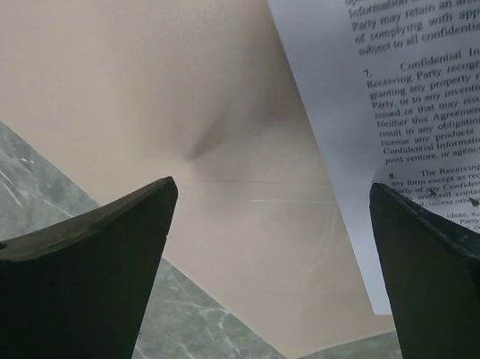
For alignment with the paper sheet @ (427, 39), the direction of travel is right.
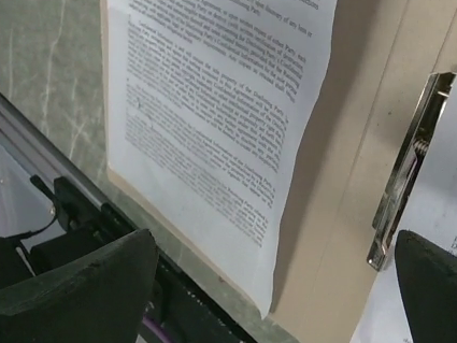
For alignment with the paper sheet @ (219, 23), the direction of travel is left.
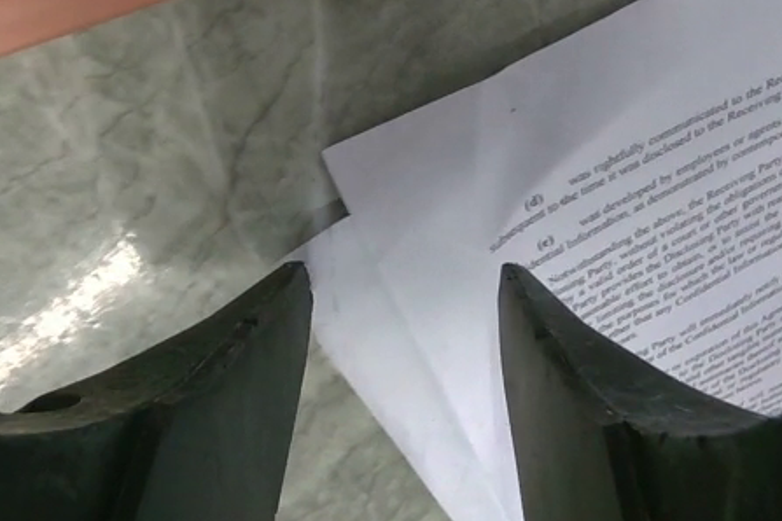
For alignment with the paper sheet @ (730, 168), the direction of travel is right.
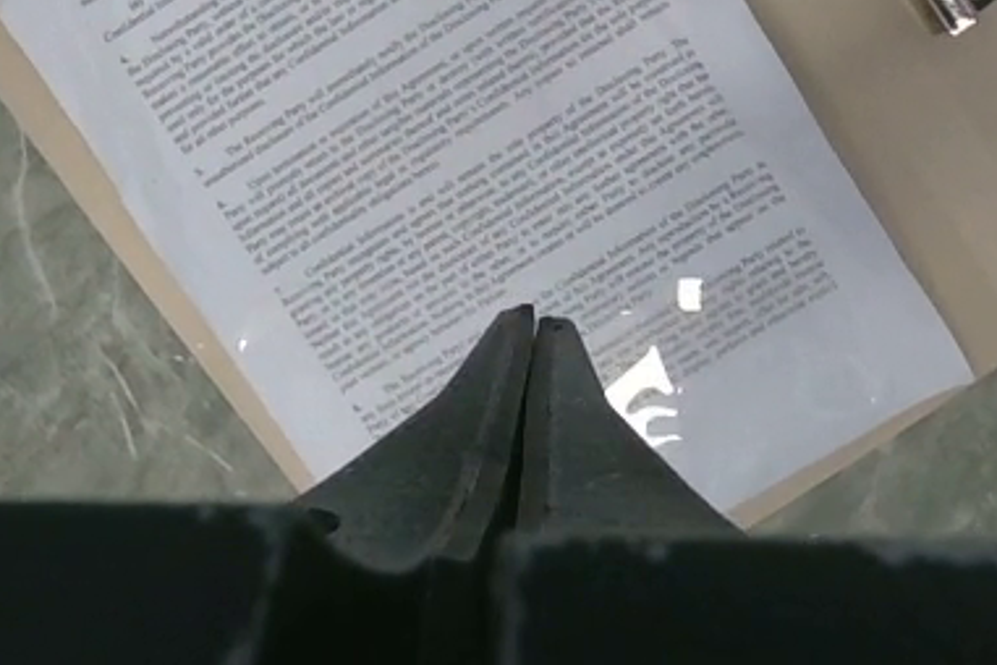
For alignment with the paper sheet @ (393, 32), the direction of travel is left.
